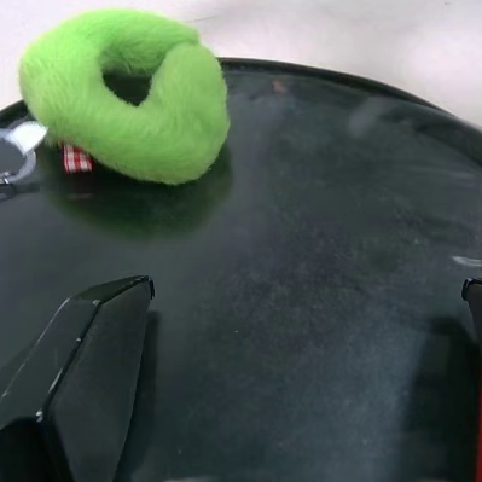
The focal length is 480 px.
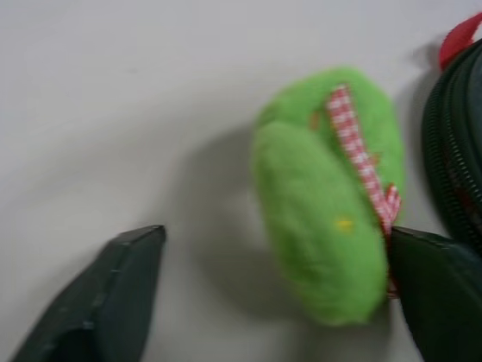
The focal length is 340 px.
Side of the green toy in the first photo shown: left.
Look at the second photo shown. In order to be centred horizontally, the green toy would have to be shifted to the left.
